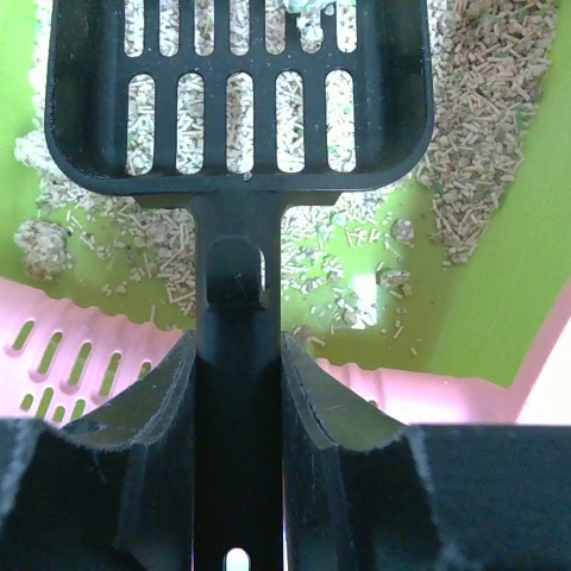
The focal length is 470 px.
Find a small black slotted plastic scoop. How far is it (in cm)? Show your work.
Location: (236, 208)
Edge pixels: (239, 56), (239, 546)
Apparent size = 546 - 56 = 490 px
Actual size ≈ 13.9 cm
Depth = focal length × actual size / apparent size = 470 × 13.9 / 490 = 13.3 cm
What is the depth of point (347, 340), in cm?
24.7
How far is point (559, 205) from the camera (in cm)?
19.4
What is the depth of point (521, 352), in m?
0.15
